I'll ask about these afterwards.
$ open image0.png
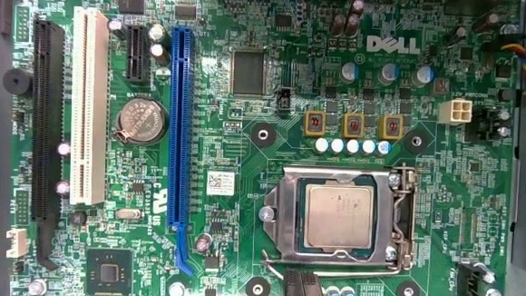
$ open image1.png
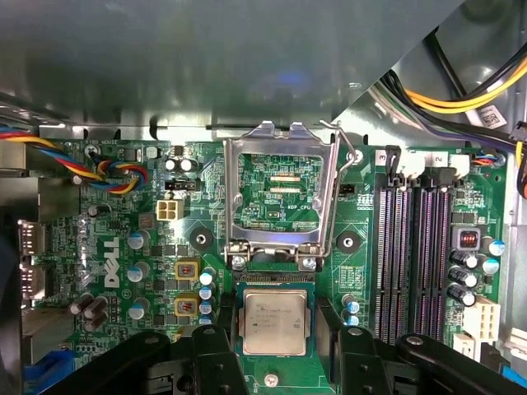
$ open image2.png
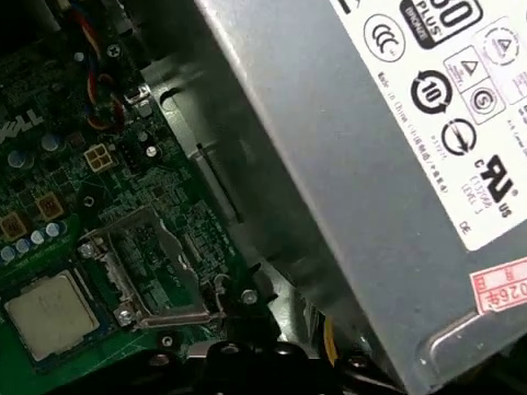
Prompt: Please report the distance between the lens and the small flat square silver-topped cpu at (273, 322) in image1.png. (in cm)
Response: 15.5

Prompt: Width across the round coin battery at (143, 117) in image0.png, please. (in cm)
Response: 2.3

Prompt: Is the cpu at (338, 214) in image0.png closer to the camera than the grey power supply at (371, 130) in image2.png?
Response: nope

